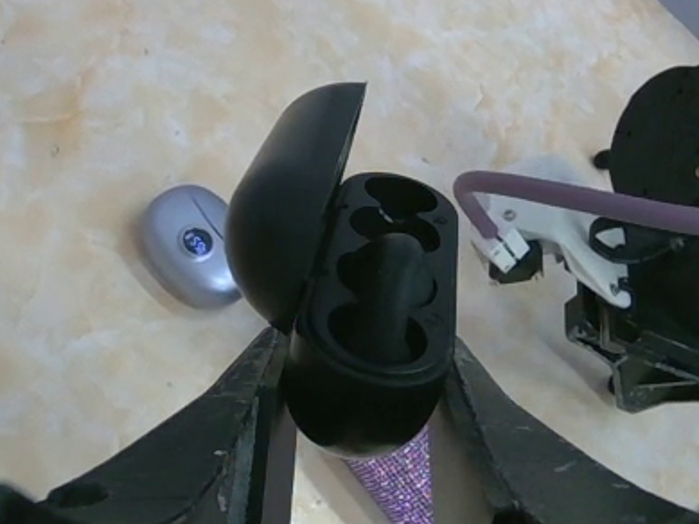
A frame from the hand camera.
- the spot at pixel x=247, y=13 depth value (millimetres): 482
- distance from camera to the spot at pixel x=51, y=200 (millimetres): 373
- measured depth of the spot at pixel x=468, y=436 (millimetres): 95
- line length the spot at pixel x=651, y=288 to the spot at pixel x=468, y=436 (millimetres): 291
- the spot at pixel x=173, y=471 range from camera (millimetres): 81
